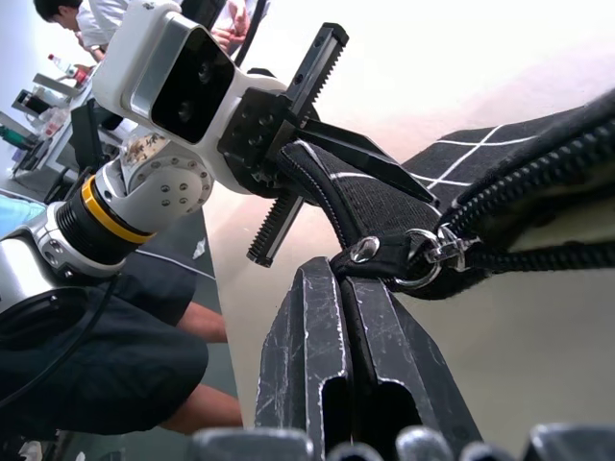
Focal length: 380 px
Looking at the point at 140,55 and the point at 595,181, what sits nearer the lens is the point at 595,181.
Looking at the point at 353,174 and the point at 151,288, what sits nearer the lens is the point at 353,174.
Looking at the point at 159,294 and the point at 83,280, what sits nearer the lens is the point at 83,280.
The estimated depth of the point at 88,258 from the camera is 25.0 centimeters.
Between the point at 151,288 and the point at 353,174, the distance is 80.3 centimeters.
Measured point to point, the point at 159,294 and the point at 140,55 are 77.4 centimeters apart.
